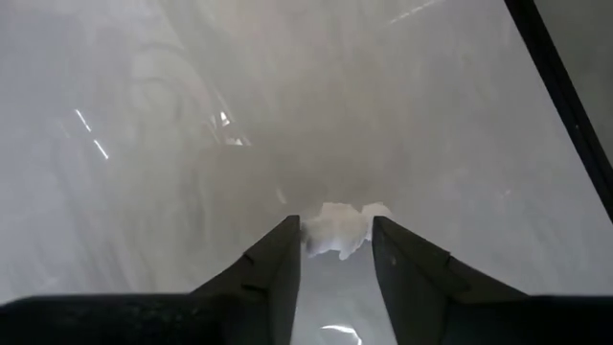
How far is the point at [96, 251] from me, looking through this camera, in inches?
approx. 3.9 inches
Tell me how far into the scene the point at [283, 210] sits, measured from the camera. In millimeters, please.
approx. 115 millimeters
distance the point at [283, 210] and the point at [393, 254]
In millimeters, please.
approx. 44 millimeters
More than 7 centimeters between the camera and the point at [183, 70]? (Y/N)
Y
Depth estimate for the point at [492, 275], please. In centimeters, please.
approx. 13.9 centimeters
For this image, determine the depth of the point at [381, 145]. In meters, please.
approx. 0.125 meters
